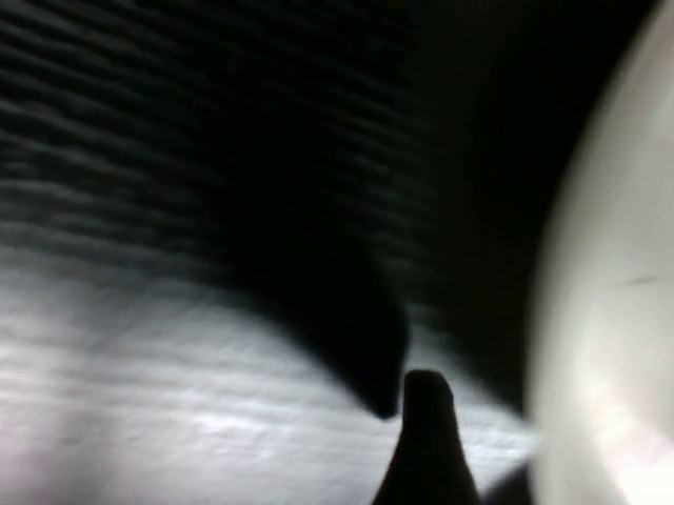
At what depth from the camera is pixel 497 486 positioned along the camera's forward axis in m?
0.15

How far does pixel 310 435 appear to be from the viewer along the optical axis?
0.399ft

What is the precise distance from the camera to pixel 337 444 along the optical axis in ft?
0.41

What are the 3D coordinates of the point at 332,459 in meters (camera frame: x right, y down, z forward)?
(0.000, 0.039, 0.126)

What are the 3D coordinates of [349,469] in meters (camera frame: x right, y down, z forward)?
(0.003, 0.042, 0.128)

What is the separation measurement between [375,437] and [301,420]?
17 millimetres

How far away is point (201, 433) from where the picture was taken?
11.5 centimetres

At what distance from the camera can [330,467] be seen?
0.416 ft

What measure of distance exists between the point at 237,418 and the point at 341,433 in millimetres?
21

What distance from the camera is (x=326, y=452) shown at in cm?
12.5

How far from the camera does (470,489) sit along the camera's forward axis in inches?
3.00

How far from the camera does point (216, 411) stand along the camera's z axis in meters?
0.11

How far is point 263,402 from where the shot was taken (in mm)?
115

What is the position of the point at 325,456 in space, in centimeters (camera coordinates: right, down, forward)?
(-0.1, 3.9, 12.6)
